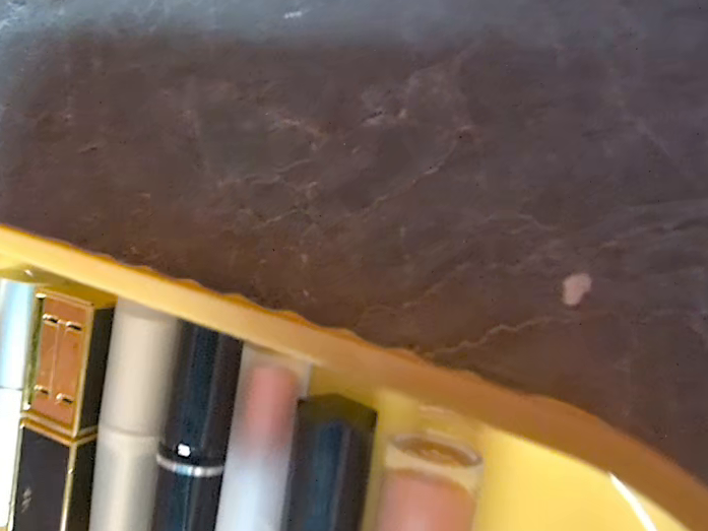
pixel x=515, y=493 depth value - 0.175 meters
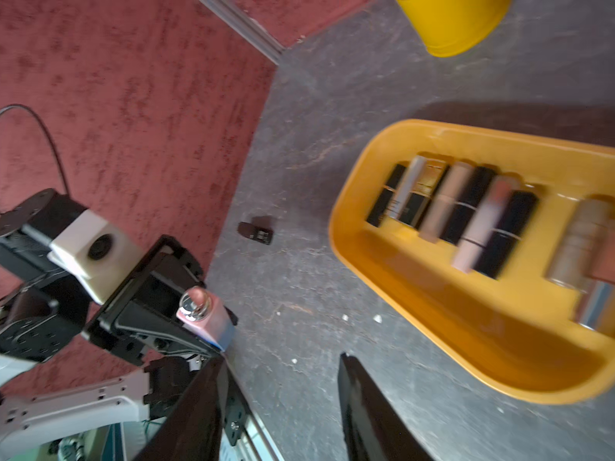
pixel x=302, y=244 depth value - 0.465 meters
